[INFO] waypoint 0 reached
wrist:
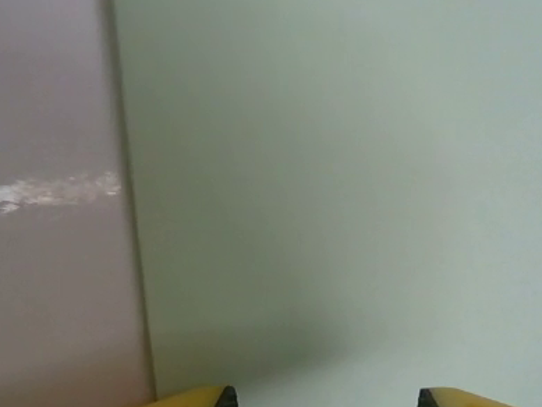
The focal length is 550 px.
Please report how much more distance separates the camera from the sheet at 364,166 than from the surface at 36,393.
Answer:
by 3.0 centimetres
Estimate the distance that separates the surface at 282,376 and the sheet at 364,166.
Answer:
Just about 4.3 centimetres.
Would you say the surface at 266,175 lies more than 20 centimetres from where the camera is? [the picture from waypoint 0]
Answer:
no
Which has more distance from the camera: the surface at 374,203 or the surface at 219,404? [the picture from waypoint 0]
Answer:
Farther: the surface at 374,203
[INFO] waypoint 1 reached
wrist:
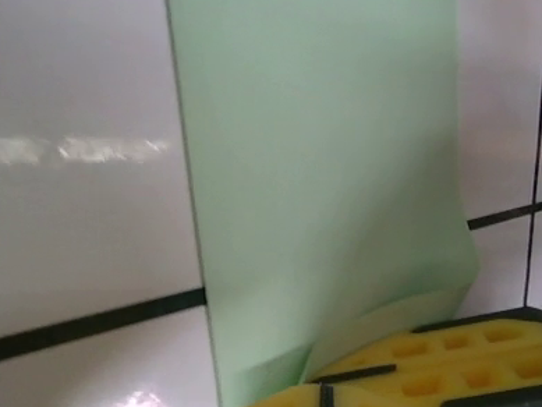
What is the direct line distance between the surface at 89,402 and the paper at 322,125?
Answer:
Close to 7.4 centimetres.
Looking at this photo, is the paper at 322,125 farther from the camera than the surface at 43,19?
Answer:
yes
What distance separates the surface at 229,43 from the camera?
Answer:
Roughly 10.8 centimetres from the viewpoint.
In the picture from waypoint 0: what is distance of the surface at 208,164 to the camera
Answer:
Estimated at 9.3 centimetres.
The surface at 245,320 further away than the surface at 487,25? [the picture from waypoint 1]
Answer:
no
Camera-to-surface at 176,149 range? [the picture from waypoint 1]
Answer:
I'd say 10.4 centimetres.
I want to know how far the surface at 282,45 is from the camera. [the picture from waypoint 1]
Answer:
Depth: 11.7 centimetres.
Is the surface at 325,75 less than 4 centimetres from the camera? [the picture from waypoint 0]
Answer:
no
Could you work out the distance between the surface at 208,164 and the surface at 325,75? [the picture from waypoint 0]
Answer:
I get 2.8 centimetres.
